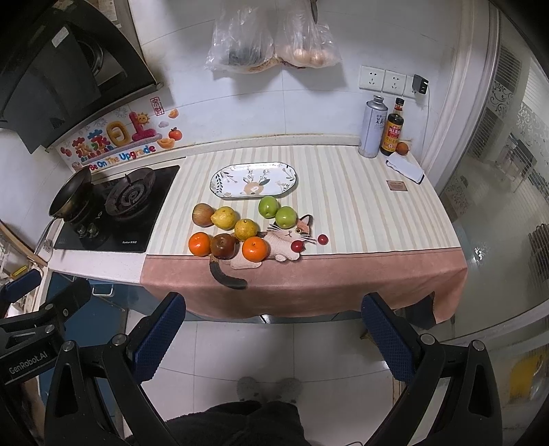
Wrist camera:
How far away does the spot at pixel (270, 350) sit from the point where this was shot? Measure in cm. Reply in plain English.
=> Looking through the camera, the spot at pixel (270, 350) is about 108.1 centimeters away.
Now find how far the spot at pixel (362, 148) is from the spot at pixel (270, 350). Measure in cm. Reply in plain English.
=> distance from the spot at pixel (270, 350) to the spot at pixel (362, 148) is roughly 111.4 centimeters
I want to know how far the spot at pixel (362, 148) is from the camera. Measure in cm. Reply in plain English.
=> The spot at pixel (362, 148) sits 71.6 centimeters from the camera.
Range to the spot at pixel (386, 92)? Measure in cm. Reply in plain English.
=> The distance between the lens and the spot at pixel (386, 92) is 55.8 centimeters.
When you look at this picture and think about how far things are from the camera, which would you say is nearer, the spot at pixel (142, 193) or the spot at pixel (139, 153)? Reply in plain English.
=> Comparing the spot at pixel (142, 193) with the spot at pixel (139, 153), the nearer to the camera is the spot at pixel (142, 193).
